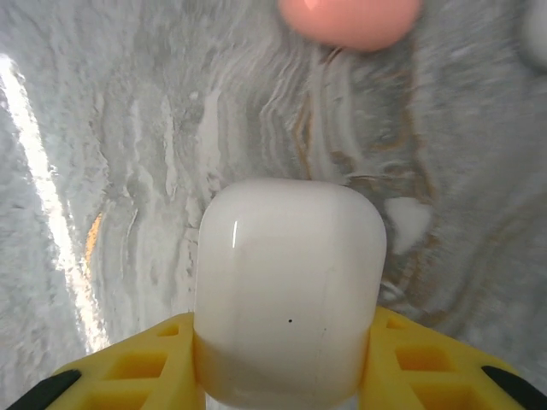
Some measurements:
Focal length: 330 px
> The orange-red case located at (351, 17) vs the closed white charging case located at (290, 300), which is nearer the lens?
closed white charging case
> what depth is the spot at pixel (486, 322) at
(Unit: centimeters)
13.5
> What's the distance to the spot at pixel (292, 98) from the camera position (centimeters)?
11.5
